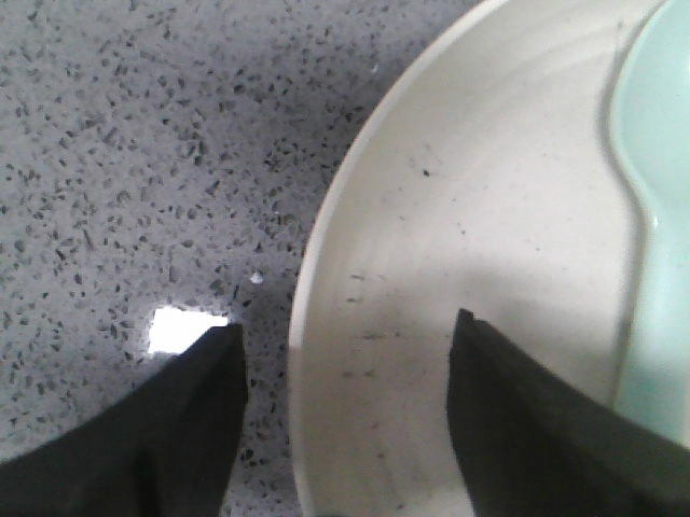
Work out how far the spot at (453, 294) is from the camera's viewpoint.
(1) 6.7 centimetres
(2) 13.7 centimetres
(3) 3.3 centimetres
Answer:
2
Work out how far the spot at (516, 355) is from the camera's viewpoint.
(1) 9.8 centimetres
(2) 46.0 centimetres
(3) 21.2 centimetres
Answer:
1
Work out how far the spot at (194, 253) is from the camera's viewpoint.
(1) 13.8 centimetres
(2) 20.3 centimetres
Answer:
1
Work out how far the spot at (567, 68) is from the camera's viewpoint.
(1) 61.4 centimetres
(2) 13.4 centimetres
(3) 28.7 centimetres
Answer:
2
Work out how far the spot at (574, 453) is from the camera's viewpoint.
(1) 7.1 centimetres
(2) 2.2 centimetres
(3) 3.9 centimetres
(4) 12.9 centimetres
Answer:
1
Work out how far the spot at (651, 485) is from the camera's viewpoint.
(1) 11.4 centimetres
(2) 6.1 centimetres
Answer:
2
